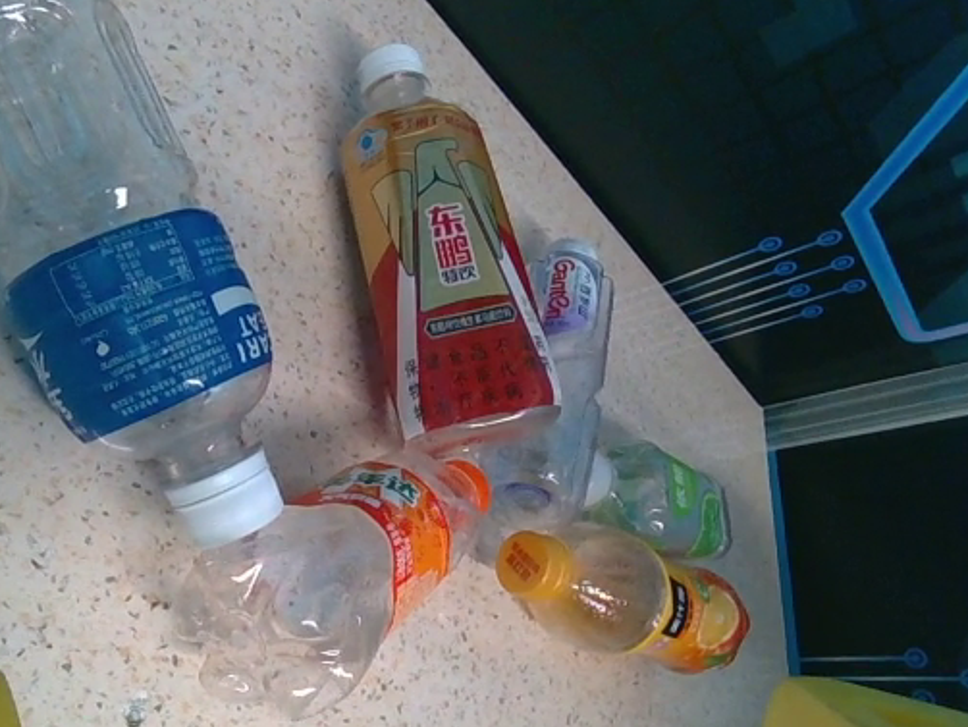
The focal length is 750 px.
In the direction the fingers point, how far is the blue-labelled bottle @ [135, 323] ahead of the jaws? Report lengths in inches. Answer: Around 4.3 inches to go.
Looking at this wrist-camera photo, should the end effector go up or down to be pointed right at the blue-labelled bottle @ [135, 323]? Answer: Up, toward the blue-labelled bottle @ [135, 323].
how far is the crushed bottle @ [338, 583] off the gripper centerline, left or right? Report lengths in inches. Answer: Approximately 0.6 inches left.
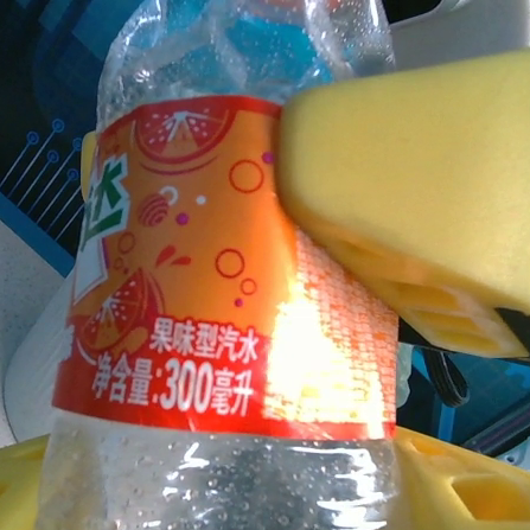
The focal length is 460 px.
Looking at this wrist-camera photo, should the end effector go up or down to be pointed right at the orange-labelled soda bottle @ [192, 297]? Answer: Up, toward the orange-labelled soda bottle @ [192, 297].
